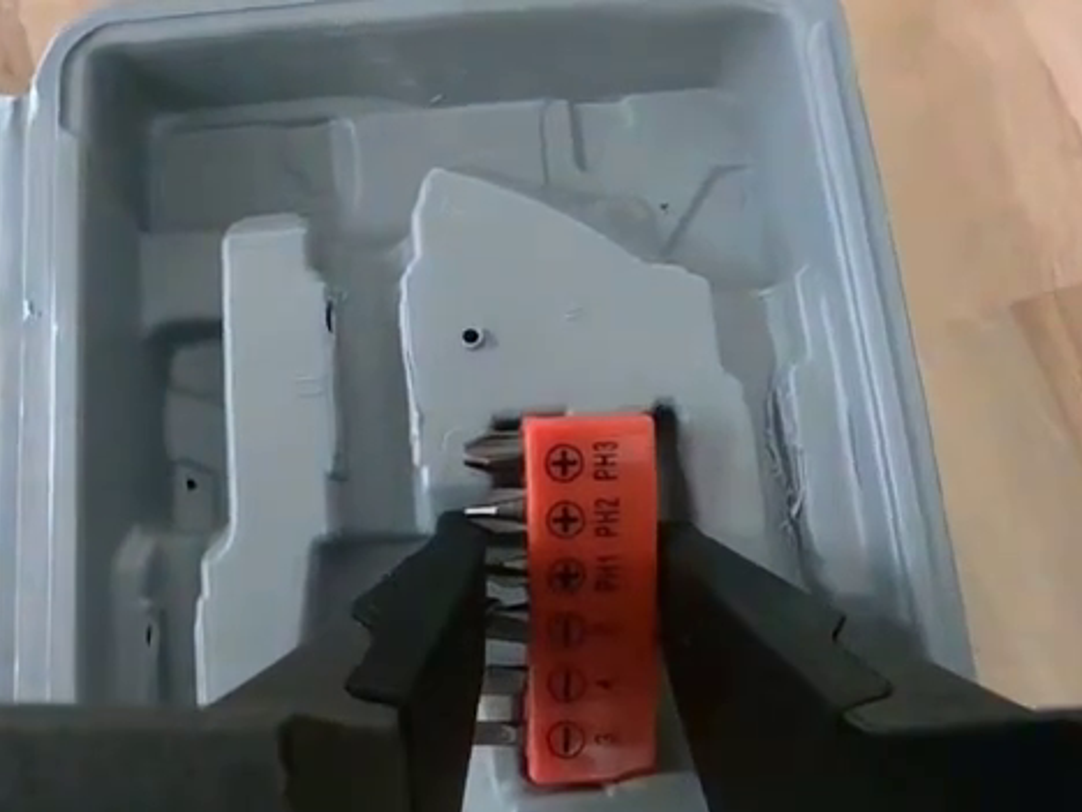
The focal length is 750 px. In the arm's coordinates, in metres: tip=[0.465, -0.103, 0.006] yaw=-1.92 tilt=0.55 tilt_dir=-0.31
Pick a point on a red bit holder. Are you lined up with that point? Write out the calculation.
Red bit holder: pixel (586, 581)
Where the gripper would land: (574, 555)
Error right in the picture ~ 0.000 m
Error up in the picture ~ -0.004 m
Picture right, in the arm's axes = (cos(yaw), sin(yaw)) = (cos(-1.92), sin(-1.92)) = (-0.342, -0.940)
Picture up, in the arm's axes = (-sin(yaw), cos(yaw)) = (0.940, -0.342)
Move = error right * picture right + error up * picture up = 0.000 * (-0.342, -0.940) + (-0.004) * (0.940, -0.342) = (-0.004, 0.001) m
Goal = tip + move = (0.465, -0.103) + (-0.004, 0.001) = (0.461, -0.102) m
Distance to move = sqrt((-0.004)**2 + 0.001**2) = 0.004 m
Lined up (within 0.02 m)? 0.004 < 0.02, so yes
